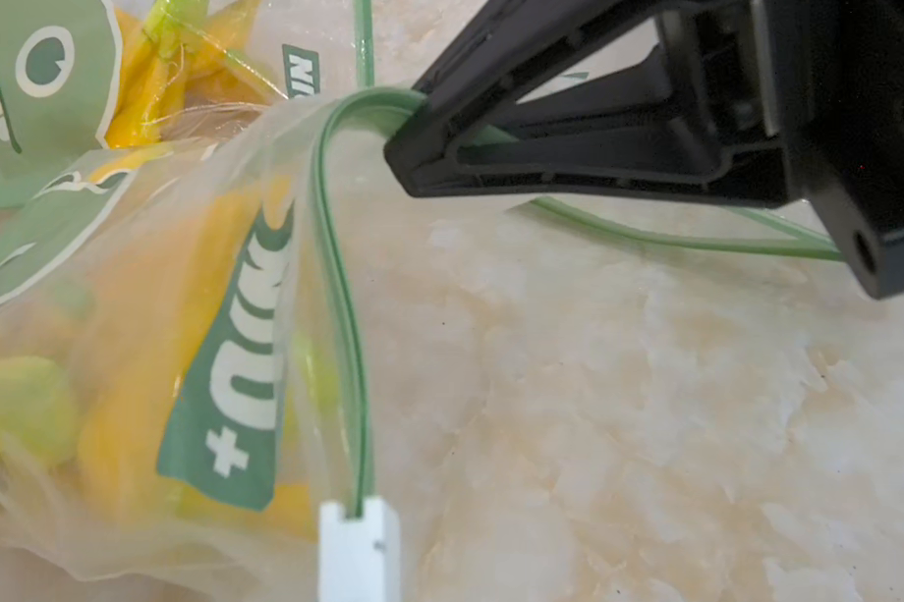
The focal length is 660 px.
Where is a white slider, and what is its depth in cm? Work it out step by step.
Position in the image: (357, 573)
Opposite edges: (318, 572), (401, 572)
Size in pixels = 401 − 318 = 83 px
Real size ≈ 1.1 cm
Distance from the camera = focal length × real size ÷ size in pixels = 660 × 1.1 ÷ 83 = 8.7 cm
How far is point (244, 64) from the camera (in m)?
0.396
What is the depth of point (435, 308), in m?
0.345
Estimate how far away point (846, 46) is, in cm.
10.4
